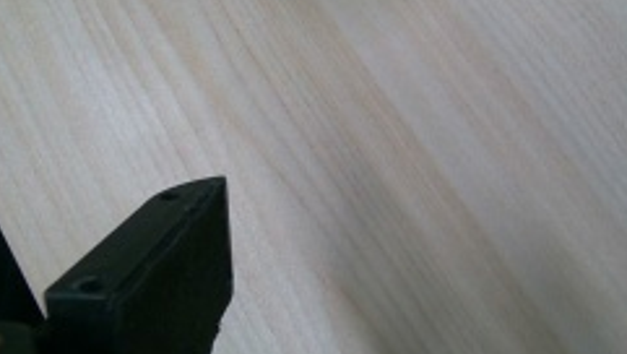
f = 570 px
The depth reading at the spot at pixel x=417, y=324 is 13.5 cm.
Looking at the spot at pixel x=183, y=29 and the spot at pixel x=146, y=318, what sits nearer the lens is the spot at pixel x=146, y=318.
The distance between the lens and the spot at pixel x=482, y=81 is 13.9 cm.
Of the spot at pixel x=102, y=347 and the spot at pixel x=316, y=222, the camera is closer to the spot at pixel x=102, y=347.
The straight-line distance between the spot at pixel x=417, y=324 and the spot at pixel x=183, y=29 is 10.2 cm.
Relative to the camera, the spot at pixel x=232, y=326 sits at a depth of 14.7 cm.
